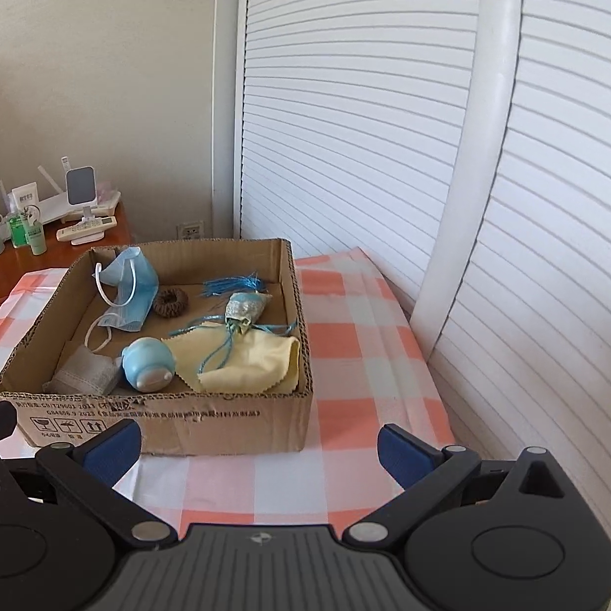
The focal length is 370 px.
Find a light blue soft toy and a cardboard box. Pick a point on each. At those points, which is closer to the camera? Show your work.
Light blue soft toy: pixel (148, 360), depth ≈ 29.3 cm
Cardboard box: pixel (180, 420), depth ≈ 25.0 cm
Compare the depths: 25.0 < 29.3
Closer: cardboard box
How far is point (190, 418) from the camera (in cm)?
24.9
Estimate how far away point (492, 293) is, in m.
0.318
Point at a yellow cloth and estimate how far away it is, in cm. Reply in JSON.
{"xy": [263, 360], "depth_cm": 30.8}
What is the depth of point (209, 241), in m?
0.422
